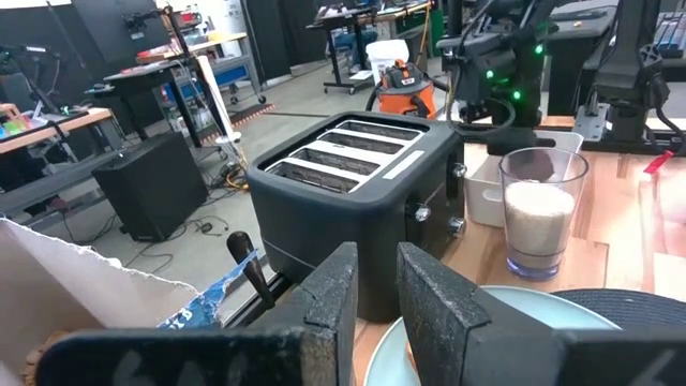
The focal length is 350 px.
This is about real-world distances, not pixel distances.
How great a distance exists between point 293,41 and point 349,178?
567.3 centimetres

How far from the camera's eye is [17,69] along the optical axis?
2378mm

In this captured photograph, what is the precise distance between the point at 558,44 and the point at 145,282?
1.135 m

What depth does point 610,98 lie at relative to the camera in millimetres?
601

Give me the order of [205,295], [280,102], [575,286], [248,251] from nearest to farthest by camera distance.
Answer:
[205,295] → [248,251] → [575,286] → [280,102]

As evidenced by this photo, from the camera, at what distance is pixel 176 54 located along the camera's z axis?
2882 mm

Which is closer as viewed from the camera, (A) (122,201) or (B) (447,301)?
(B) (447,301)

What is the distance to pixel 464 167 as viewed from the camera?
0.438 m

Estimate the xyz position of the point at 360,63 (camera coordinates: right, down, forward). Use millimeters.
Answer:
(195, -1787, 4676)

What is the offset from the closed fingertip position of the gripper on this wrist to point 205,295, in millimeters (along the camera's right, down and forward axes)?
(-58, 15, 8)

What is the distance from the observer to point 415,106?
8.934ft

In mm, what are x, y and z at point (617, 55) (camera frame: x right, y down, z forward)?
(443, -230, 561)

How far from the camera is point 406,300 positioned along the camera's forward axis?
0.091 meters

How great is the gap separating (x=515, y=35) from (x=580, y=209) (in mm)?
278

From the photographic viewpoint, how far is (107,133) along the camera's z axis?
92.58 inches

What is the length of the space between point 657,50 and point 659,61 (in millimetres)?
22

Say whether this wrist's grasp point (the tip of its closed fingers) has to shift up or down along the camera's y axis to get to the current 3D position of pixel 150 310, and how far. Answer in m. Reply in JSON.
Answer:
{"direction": "down", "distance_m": 0.026}

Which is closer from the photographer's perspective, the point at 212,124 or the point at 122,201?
the point at 122,201

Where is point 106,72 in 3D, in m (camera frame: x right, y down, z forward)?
(-1.809, -0.937, 2.596)

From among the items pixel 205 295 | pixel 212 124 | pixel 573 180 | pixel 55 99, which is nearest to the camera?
pixel 205 295

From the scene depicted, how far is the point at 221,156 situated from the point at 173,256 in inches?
59.81

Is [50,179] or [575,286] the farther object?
[50,179]

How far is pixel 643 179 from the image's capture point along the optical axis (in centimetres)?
55.0

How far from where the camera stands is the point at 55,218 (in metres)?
2.470

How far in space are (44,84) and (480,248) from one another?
3.241m

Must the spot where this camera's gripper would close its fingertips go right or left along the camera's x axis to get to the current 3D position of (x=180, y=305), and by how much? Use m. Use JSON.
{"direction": "left", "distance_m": 0.071}

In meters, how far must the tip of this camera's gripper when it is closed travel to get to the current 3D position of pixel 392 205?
0.239
